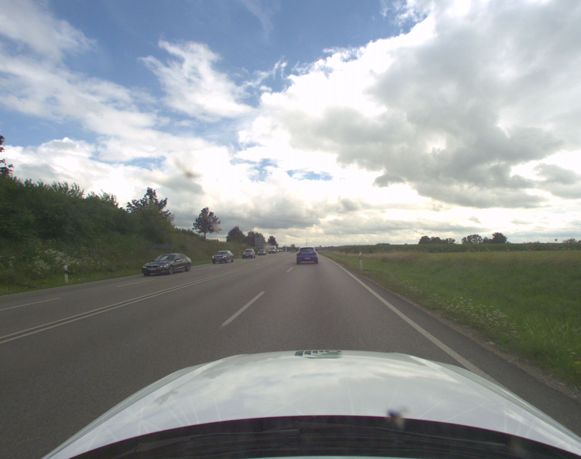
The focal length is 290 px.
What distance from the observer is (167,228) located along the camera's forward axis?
37.5 meters

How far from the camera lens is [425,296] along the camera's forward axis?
776 cm

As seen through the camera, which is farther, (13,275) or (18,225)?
(18,225)

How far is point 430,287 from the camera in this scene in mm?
8872

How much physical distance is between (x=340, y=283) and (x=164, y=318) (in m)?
6.45

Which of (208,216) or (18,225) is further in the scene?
(208,216)

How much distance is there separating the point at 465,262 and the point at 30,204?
27487 millimetres

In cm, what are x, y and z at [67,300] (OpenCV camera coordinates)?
(-743, 238, 1019)

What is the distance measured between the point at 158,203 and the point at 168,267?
73.2 feet

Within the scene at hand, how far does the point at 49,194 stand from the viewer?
22949mm

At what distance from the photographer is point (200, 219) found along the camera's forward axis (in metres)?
58.9

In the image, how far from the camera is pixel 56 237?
23866 millimetres

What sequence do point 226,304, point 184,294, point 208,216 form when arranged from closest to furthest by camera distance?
point 226,304 → point 184,294 → point 208,216

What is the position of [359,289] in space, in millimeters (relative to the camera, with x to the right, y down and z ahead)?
(2314, 1965, 9187)

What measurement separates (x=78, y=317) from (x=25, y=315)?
1950 millimetres

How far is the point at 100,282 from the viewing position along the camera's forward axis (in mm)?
16593

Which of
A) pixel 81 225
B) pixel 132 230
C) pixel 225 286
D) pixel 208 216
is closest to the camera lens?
pixel 225 286

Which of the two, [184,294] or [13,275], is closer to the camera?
[184,294]

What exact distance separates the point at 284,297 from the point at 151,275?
14943 millimetres

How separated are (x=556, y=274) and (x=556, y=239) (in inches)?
71.2

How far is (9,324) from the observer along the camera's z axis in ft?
23.1

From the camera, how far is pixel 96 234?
28.7 metres

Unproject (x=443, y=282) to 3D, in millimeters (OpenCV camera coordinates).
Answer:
(5562, 1914, 9827)
